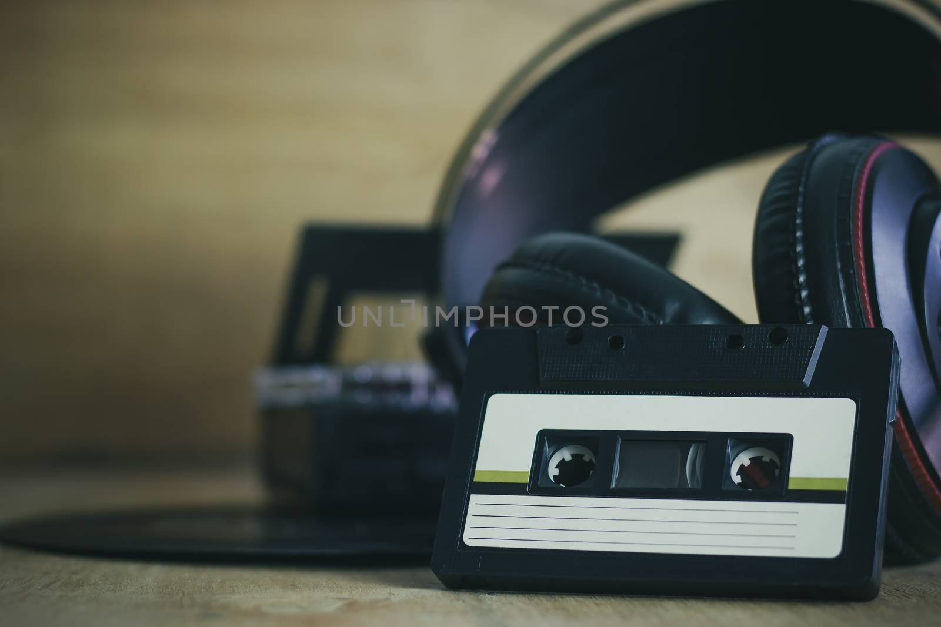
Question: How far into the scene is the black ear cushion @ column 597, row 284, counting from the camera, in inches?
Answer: 13.7 inches

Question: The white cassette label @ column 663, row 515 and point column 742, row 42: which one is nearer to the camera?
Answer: the white cassette label @ column 663, row 515

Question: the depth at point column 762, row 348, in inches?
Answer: 12.9 inches

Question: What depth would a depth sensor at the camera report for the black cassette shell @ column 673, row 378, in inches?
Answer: 13.0 inches

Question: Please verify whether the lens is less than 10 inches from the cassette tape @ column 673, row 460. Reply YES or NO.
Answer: NO

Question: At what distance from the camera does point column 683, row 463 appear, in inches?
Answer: 12.8 inches

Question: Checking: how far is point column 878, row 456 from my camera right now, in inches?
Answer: 12.2 inches

